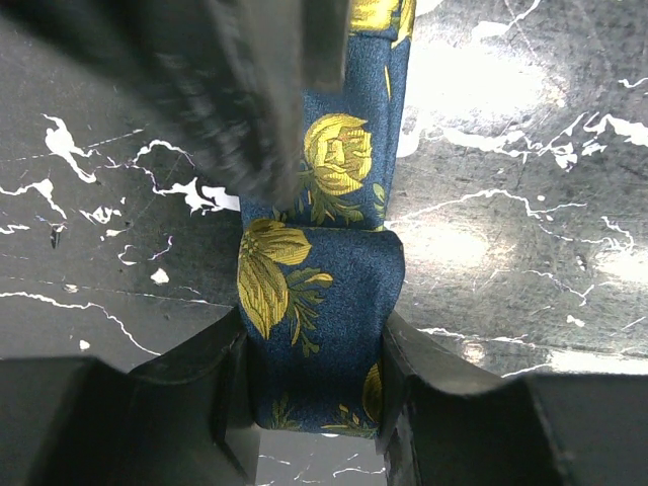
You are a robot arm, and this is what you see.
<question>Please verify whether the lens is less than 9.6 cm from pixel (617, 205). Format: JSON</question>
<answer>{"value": false}</answer>
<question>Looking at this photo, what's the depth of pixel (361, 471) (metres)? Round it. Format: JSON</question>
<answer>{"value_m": 0.19}</answer>
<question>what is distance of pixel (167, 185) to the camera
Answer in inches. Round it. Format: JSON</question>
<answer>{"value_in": 5}</answer>
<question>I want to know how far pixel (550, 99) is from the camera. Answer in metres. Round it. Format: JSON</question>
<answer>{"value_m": 0.13}</answer>
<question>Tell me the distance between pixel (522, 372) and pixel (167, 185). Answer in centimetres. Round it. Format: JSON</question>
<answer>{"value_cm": 16}</answer>
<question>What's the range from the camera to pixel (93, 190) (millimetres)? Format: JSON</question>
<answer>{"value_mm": 137}</answer>
